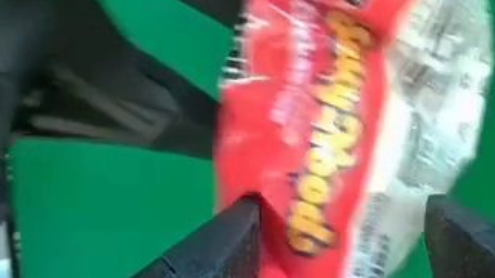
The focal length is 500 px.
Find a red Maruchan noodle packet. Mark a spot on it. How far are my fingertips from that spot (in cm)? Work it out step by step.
Where the fingertips would meet: at (355, 223), depth ~ 10.9 cm
Red Maruchan noodle packet: at (357, 76), depth ~ 10.3 cm
Ahead = object depth - fingertip depth = 10.3 - 10.9 = -0.6 cm
Right of the fingertips ~ 0.0 cm
Down from the fingertips ~ -3.1 cm
Total distance = sqrt(ahead**2 + right**2 + down**2) = sqrt((-0.6)**2 + 0.0**2 + (-3.1)**2) = 3.2 cm
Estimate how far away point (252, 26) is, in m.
0.113
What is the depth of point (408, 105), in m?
0.105
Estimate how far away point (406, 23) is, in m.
0.104
